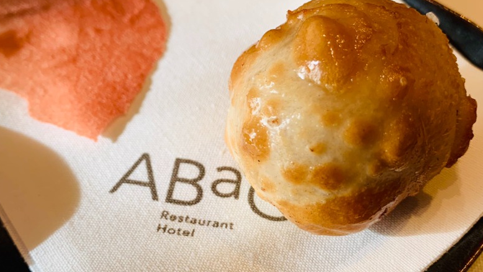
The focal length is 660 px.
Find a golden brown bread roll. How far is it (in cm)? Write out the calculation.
Pixel: (347, 111)
Edge pixels: (248, 180), (445, 38)
Span in pixels = √((445 − 248)² + (180 − 38)²) = 243 px
True span ≈ 4.5 cm
Distance from the camera = focal length × true span ÷ span in pixels = 660 × 4.5 ÷ 243 = 12.2 cm
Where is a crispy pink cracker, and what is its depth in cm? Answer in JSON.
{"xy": [66, 34], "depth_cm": 17.1}
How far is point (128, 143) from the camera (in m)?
0.155
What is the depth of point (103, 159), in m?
0.153
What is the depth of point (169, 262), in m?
0.138
